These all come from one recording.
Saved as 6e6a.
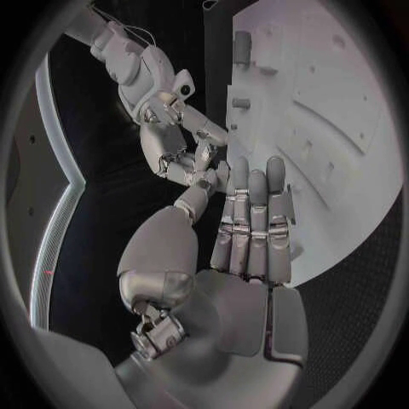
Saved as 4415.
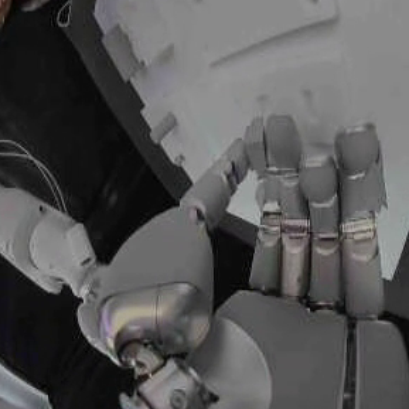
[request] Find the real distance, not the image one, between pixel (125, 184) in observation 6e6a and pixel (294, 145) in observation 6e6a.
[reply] The vector from pixel (125, 184) in observation 6e6a to pixel (294, 145) in observation 6e6a has a length of 130.3 cm.
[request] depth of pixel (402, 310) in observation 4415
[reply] Pixel (402, 310) in observation 4415 appears at a camera distance of 16.4 cm.
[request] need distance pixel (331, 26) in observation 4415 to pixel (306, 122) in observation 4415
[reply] The 3D distance between pixel (331, 26) in observation 4415 and pixel (306, 122) in observation 4415 comes to 5.5 cm.
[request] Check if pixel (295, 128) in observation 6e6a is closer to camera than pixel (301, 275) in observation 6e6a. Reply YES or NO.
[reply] YES.
